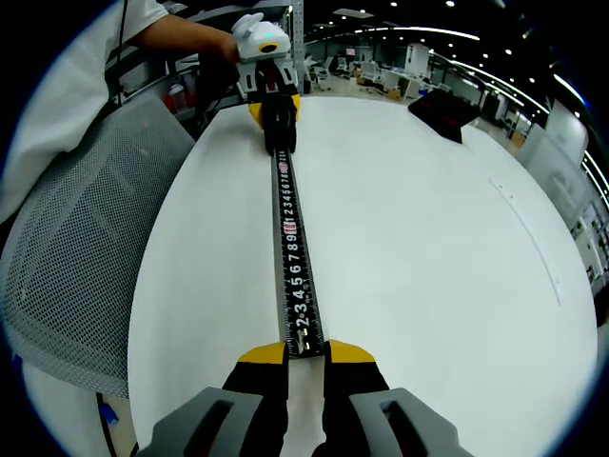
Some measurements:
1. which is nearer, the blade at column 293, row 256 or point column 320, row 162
the blade at column 293, row 256
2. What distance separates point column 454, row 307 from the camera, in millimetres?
139 millimetres
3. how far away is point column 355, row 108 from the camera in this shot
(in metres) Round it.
0.42 metres
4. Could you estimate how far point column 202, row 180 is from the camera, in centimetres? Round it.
23 centimetres
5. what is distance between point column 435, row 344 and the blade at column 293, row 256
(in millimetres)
136 millimetres
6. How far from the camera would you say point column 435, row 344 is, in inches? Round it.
5 inches
